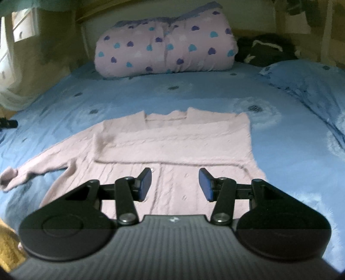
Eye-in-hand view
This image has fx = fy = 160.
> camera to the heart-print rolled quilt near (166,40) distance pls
roughly 77.9 cm
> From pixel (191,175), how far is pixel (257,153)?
roughly 15.3 cm
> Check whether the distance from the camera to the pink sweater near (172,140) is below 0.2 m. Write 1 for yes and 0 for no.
0
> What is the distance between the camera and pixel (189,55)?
roughly 79.1 cm
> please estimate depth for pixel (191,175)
roughly 28.8 cm
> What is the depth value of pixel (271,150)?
roughly 30.8 cm
